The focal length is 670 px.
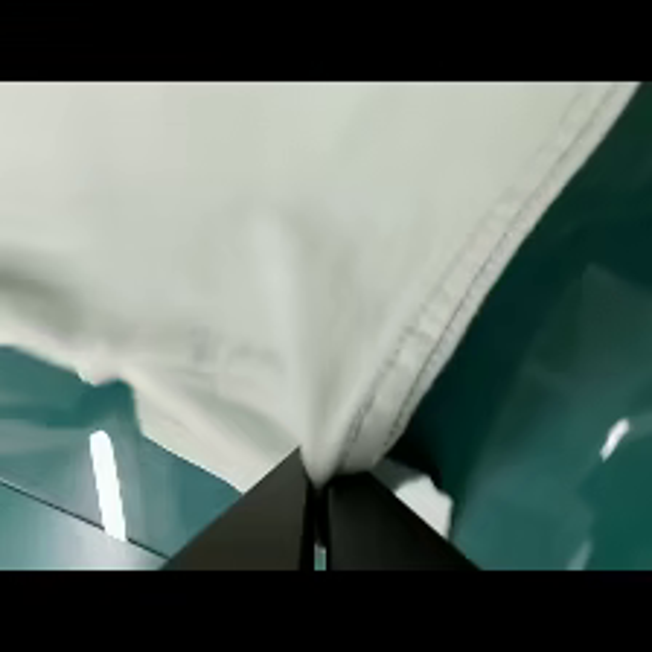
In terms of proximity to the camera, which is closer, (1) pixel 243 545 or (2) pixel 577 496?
(1) pixel 243 545

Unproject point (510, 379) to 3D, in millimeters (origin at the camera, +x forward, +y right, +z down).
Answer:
(273, 93, 7)

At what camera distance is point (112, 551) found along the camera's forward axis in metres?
0.476

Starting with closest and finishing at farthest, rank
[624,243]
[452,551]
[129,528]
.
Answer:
[452,551], [624,243], [129,528]

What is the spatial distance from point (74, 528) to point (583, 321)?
0.386 m

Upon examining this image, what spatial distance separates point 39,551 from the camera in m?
0.533

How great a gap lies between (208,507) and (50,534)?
181mm

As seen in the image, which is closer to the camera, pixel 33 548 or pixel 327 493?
pixel 327 493

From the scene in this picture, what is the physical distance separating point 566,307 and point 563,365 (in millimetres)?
24

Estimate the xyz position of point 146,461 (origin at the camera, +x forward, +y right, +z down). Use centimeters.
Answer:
(41.5, -8.5, 6.2)

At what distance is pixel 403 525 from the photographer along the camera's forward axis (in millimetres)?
118

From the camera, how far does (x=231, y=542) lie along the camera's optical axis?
0.112m

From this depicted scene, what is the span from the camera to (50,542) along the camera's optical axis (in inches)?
20.44

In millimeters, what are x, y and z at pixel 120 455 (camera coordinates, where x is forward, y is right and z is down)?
(428, -104, 60)

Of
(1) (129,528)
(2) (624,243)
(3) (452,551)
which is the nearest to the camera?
(3) (452,551)

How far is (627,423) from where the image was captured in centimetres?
25.5

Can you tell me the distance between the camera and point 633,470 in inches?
10.28

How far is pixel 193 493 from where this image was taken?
404mm

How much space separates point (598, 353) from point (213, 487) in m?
0.225

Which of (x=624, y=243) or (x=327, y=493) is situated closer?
(x=327, y=493)

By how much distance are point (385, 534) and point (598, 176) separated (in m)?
0.172

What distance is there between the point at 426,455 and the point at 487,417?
36 mm

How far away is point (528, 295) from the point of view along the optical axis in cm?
25.6
